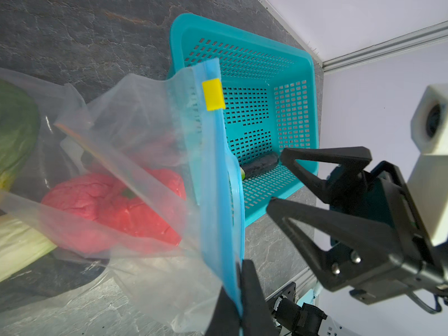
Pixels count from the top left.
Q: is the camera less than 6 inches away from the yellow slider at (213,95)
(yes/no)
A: Yes
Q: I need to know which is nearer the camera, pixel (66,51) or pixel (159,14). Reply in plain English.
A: The nearer one is pixel (66,51).
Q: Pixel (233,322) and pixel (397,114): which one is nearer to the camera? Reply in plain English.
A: That's pixel (233,322).
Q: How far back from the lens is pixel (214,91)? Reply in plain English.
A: Around 3.5 inches.
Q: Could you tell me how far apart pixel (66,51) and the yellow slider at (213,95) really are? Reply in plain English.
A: My estimate is 9.6 inches.
